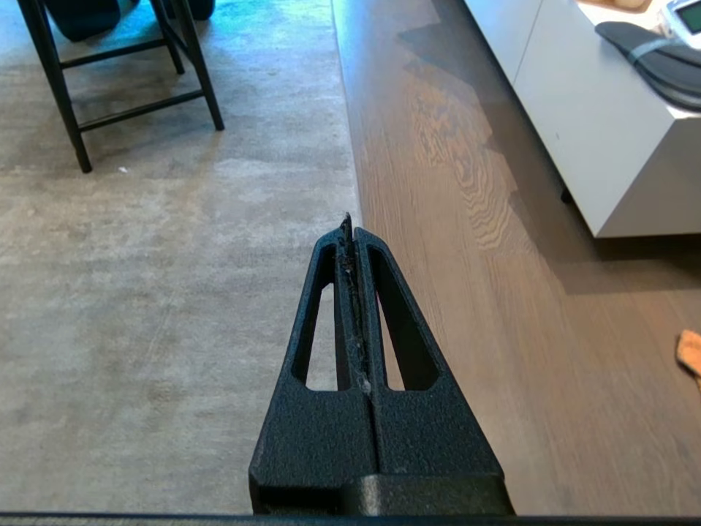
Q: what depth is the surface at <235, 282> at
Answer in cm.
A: 105.9 cm
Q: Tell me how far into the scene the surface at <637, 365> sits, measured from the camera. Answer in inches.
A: 39.0 in
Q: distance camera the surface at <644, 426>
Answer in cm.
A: 91.3 cm
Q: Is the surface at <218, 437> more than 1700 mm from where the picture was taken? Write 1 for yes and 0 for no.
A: 0
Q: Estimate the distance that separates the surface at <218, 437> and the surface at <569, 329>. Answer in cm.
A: 74.5 cm
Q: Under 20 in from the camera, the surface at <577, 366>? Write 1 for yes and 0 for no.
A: 0
